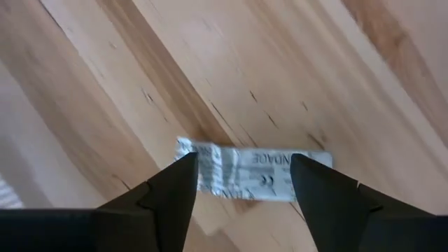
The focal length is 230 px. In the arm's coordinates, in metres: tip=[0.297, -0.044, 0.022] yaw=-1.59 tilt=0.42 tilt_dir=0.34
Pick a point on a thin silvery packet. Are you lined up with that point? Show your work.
Thin silvery packet: at (245, 173)
Where the gripper would land: (248, 164)
Gap right in the image ≈ -0.002 m
Gap up in the image ≈ -0.005 m
Image right, in the arm's axes = (cos(yaw), sin(yaw)) = (cos(-1.59), sin(-1.59)) = (-0.019, -1.000)
Image up, in the arm's axes = (-sin(yaw), cos(yaw)) = (1.000, -0.019)
Move = gap right · image right + gap up · image up = -0.002 · (-0.019, -1.000) + (-0.005) · (1.000, -0.019) = (-0.005, 0.002) m
New position = tip + move = (0.297, -0.044) + (-0.005, 0.002) = (0.292, -0.042) m
Length of the move = √((-0.005)² + 0.002²) = 0.005 m
Lined up (within 0.02 m)? 0.005 < 0.02, so yes
